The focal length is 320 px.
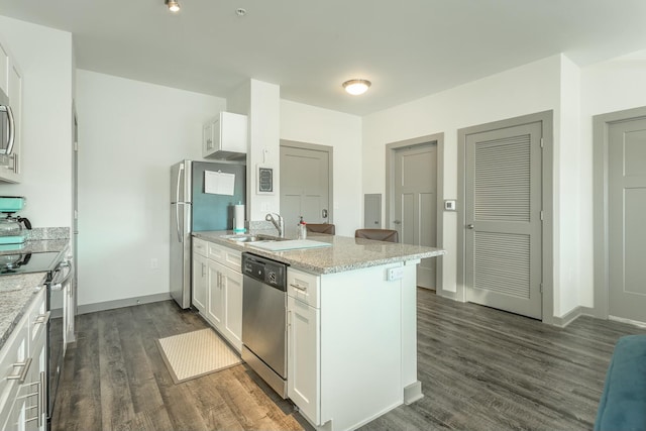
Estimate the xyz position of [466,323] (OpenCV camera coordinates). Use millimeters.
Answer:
(1425, 1070, 3213)

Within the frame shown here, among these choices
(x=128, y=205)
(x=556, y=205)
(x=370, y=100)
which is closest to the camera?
(x=556, y=205)

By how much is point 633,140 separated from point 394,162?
259 centimetres

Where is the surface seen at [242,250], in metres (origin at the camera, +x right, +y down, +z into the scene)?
(-0.58, 0.25, 2.33)

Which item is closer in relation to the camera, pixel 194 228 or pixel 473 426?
pixel 473 426

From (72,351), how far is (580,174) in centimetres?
501

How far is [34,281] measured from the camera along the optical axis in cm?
129

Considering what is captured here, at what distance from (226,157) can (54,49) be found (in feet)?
6.16

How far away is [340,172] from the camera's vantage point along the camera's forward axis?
202 inches

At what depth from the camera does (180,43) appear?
115 inches

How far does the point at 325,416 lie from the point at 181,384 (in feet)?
3.53

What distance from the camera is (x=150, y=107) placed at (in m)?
3.86

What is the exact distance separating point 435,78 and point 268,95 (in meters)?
1.94

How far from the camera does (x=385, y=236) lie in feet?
10.2

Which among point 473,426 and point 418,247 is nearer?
point 473,426

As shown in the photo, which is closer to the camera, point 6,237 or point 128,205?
point 6,237

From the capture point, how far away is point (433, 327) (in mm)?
3111

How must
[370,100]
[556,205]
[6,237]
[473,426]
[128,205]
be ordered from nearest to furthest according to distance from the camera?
[473,426] < [6,237] < [556,205] < [128,205] < [370,100]

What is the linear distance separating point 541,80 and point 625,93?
2.53 feet

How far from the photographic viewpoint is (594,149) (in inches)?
132

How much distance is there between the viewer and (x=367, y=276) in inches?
69.5

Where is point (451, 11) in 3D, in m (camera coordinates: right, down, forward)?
(0.98, -1.55, 2.47)

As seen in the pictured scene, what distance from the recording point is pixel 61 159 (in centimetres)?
262
